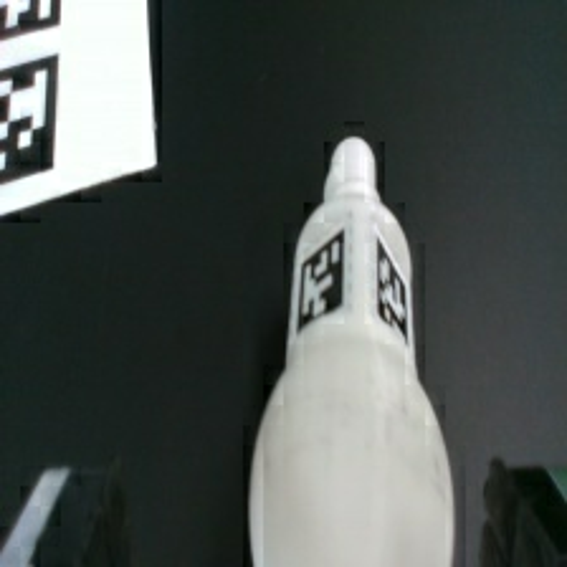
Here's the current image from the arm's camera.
the white bulb at (355, 380) depth value: 106 mm
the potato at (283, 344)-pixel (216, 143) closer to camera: not in view
farthest of pixel (479, 69) and pixel (165, 431): pixel (479, 69)
pixel (370, 284) to pixel (436, 130) straight line: 107 mm
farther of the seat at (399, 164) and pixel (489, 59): not in view
